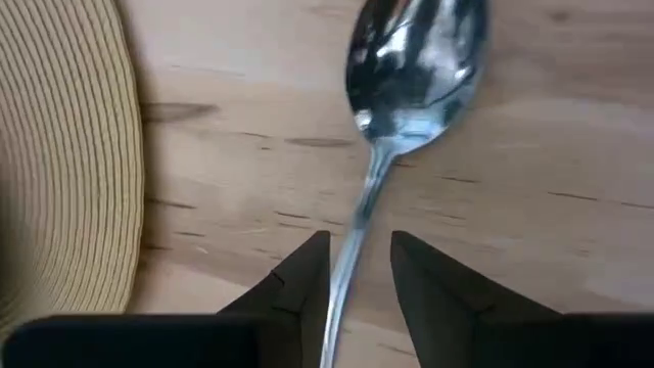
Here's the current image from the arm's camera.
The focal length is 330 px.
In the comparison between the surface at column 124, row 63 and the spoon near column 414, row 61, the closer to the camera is the spoon near column 414, row 61.
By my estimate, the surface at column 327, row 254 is 8.8 centimetres from the camera.
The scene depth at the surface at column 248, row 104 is 12.9 centimetres.
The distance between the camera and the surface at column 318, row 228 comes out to 13.4 centimetres.
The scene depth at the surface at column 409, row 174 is 11.7 centimetres.
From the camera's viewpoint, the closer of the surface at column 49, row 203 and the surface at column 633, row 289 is the surface at column 633, row 289.
